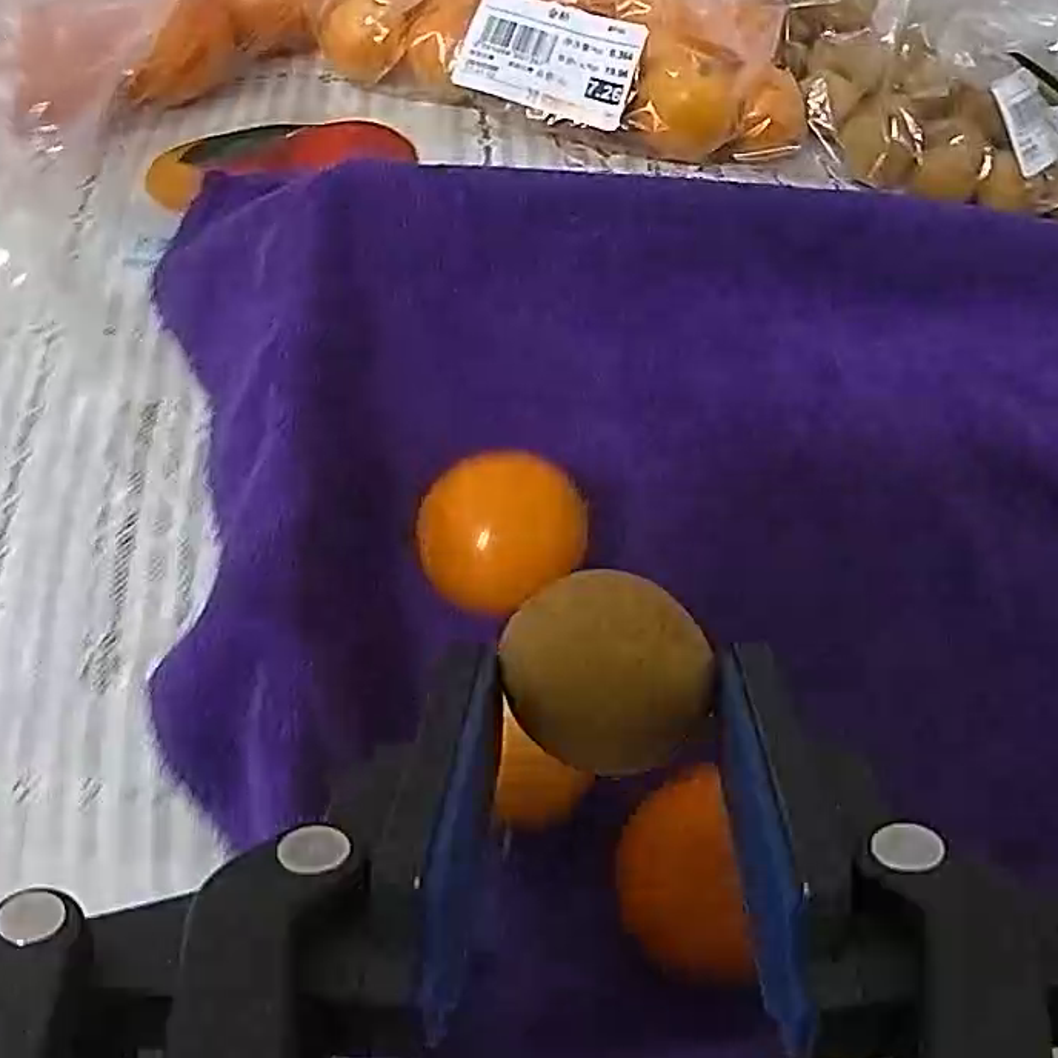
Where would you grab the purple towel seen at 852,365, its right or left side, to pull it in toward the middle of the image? left
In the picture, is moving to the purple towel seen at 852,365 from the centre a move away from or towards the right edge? towards
